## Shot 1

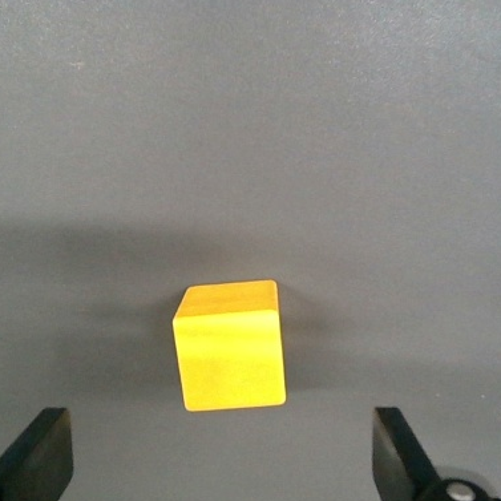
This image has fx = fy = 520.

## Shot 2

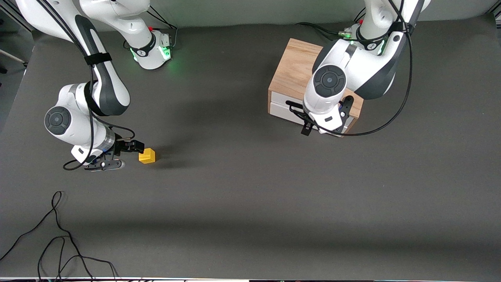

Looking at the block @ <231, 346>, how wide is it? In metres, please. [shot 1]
0.050 metres
